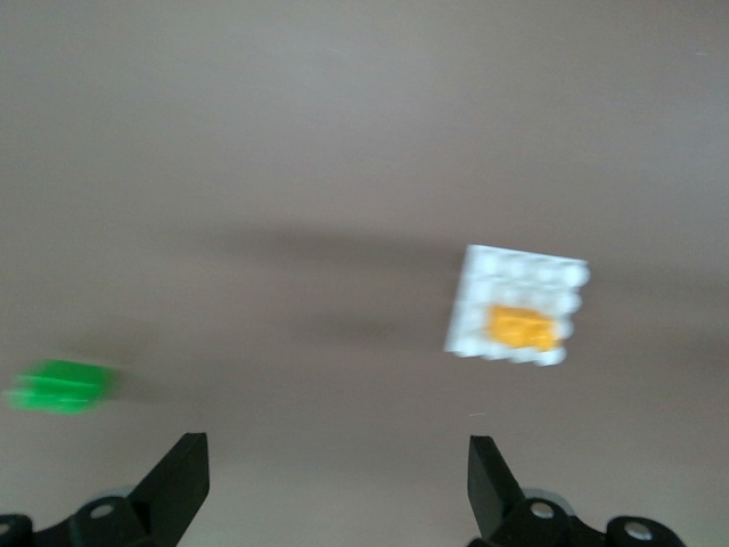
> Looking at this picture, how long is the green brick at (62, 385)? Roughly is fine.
I'd guess 103 mm.
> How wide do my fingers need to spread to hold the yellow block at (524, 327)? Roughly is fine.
Around 48 mm across.
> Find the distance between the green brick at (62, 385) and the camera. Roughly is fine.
Depth: 450 mm.
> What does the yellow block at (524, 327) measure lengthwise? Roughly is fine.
I'd put the yellow block at (524, 327) at 86 mm.
